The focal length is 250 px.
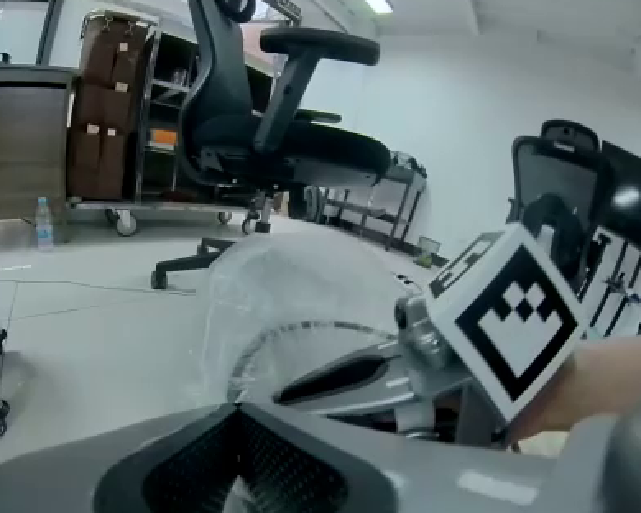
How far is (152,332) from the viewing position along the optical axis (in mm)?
469

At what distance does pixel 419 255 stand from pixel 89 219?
2803 mm

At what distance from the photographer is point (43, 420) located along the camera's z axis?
171 mm

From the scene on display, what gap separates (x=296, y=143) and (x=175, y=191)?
1144mm

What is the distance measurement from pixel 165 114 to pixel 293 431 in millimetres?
1782

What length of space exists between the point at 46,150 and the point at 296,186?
0.981 meters

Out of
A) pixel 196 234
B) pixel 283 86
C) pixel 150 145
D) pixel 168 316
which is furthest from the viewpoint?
pixel 196 234

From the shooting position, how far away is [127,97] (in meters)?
0.772

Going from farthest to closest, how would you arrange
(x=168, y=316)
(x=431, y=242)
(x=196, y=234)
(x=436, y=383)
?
(x=431, y=242) → (x=196, y=234) → (x=168, y=316) → (x=436, y=383)

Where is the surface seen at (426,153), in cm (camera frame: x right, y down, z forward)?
(120.3, -112.8, 277.4)

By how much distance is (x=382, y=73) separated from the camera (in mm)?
2950

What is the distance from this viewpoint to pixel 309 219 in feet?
10.726

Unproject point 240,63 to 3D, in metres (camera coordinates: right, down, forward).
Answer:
(-0.241, -0.726, 0.784)

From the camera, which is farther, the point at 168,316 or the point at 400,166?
the point at 400,166

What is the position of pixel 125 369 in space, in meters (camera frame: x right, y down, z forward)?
(-0.364, 0.217, 0.347)

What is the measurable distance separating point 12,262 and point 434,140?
349.2cm

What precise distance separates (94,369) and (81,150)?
3.187ft

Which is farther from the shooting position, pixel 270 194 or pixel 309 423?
pixel 270 194

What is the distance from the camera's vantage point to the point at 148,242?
1003 millimetres

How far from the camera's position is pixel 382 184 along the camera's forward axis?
2.862 m

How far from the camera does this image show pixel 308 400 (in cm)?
14.6

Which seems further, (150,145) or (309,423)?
(150,145)

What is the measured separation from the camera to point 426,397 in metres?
0.118
